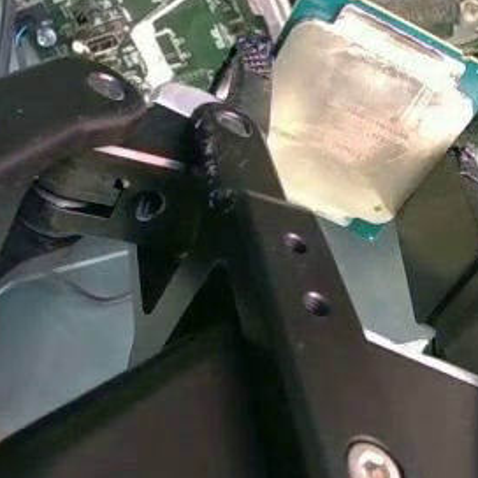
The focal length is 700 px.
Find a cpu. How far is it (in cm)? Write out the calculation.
Pixel: (373, 113)
Edges: (271, 68), (440, 158)
Size in the image = √((440 − 271)² + (158 − 68)²) = 191 px
Physical size ≈ 4.1 cm
Depth = focal length × physical size ÷ size in the image = 700 × 4.1 ÷ 191 = 15.0 cm
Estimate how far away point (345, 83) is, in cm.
14.0
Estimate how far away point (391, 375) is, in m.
0.084
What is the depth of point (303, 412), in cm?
6.4
